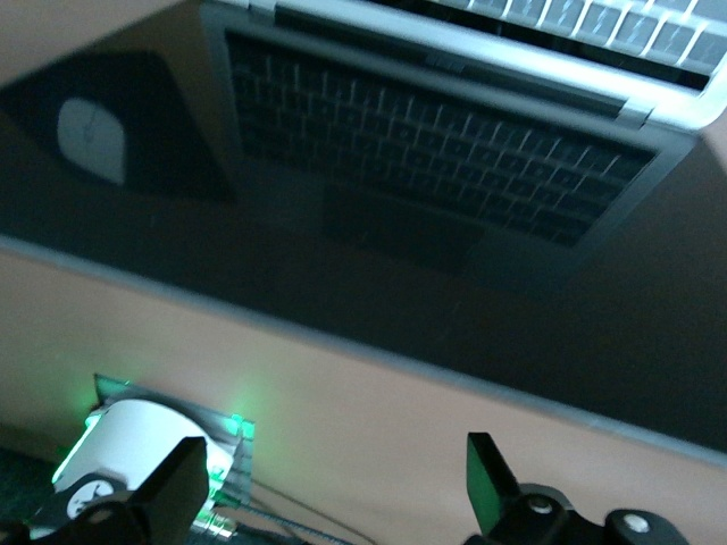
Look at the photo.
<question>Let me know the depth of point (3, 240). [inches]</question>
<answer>Approx. 4.7 in</answer>
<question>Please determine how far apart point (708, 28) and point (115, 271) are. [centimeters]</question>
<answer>Approx. 28.4 cm</answer>
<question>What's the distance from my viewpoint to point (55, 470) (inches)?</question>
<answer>Approx. 27.4 in</answer>
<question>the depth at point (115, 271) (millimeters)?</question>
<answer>Approx. 118 mm</answer>
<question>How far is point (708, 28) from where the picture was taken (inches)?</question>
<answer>Approx. 8.6 in</answer>
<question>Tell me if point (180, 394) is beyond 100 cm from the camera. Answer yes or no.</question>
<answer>No</answer>
